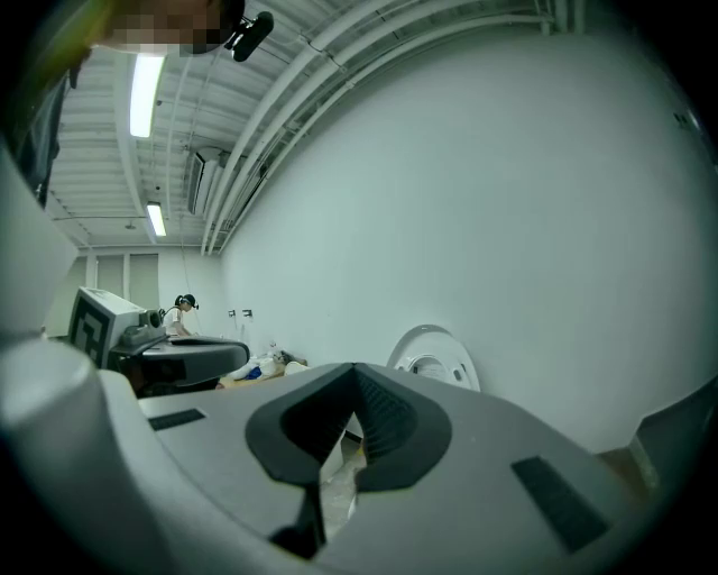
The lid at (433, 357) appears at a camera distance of 25.2 in.
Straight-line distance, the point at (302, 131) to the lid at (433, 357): 69.1 in.
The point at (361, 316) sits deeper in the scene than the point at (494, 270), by 15.9 in.
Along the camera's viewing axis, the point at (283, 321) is 59.9 in out.
